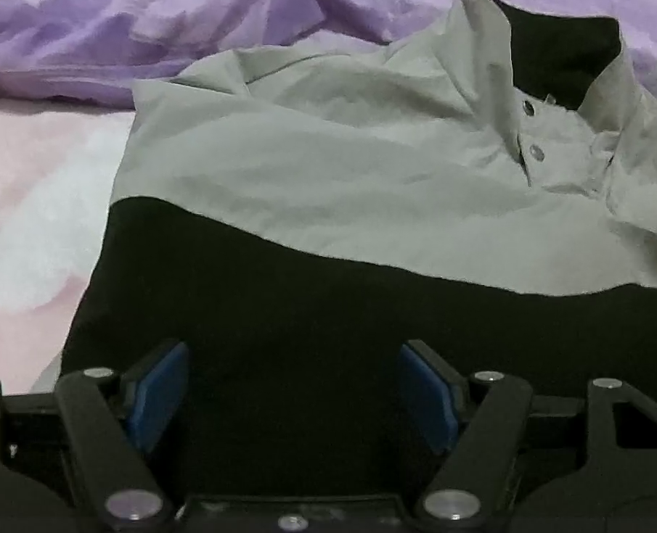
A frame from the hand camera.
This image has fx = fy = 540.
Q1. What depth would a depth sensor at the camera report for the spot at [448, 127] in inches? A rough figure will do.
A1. ~13 inches

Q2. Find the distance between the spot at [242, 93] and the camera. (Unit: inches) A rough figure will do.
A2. ~12 inches

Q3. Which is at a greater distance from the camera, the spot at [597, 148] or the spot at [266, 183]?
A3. the spot at [597, 148]

